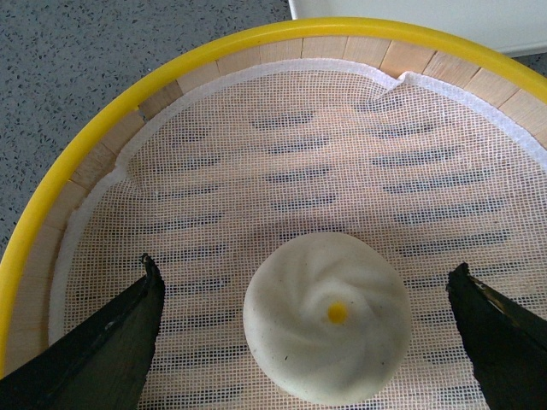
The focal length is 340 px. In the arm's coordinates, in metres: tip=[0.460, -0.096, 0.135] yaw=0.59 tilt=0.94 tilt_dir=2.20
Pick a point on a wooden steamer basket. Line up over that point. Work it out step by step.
Wooden steamer basket: at (394, 47)
Where the gripper would land: (302, 283)
Error right in the picture ~ 0.037 m
Error up in the picture ~ 0.090 m
Picture right, in the arm's axes = (cos(yaw), sin(yaw)) = (cos(0.59), sin(0.59)) = (0.831, 0.556)
Picture up, in the arm's axes = (-sin(yaw), cos(yaw)) = (-0.556, 0.831)
Move = error right * picture right + error up * picture up = 0.037 * (0.831, 0.556) + 0.090 * (-0.556, 0.831) = (-0.019, 0.095) m
New position = tip + move = (0.460, -0.096) + (-0.019, 0.095) = (0.441, -0.001) m
Distance to move = sqrt((-0.019)**2 + 0.095**2) = 0.097 m
Already lined up (within 0.02 m)? 0.097 >= 0.02, so no
